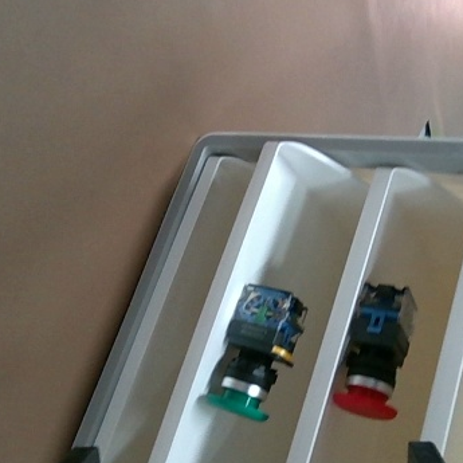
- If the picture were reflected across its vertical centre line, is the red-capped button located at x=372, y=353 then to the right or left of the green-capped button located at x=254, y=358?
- Left.
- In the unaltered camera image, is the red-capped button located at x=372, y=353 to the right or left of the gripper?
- Right.
